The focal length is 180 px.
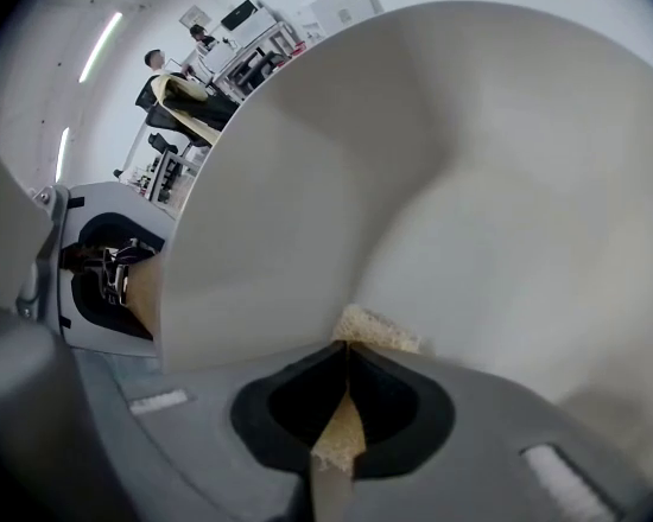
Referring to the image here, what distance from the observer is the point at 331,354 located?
0.090 meters

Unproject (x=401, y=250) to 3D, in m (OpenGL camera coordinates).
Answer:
(0.051, 0.007, -0.115)

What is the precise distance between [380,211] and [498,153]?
0.094 meters

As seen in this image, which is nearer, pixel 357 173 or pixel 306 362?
pixel 306 362

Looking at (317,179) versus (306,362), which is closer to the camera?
(306,362)

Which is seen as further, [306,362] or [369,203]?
[369,203]

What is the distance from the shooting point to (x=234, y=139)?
0.084m

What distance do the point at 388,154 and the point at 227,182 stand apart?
0.339ft

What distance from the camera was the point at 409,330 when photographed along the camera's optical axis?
0.362 ft

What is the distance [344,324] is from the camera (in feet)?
0.421

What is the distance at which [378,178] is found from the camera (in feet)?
0.372

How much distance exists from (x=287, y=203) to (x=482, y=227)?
12.6 cm

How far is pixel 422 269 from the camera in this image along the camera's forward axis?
0.107m

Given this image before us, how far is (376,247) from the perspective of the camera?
123mm

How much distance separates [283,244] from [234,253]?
3.0 cm

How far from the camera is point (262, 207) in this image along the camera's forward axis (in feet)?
0.341

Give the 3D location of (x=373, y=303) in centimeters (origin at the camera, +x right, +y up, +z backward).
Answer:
(3.1, -2.9, -11.8)

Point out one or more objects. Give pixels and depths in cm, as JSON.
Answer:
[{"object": "small yellow sponge", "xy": [376, 331], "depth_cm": 12.0}]
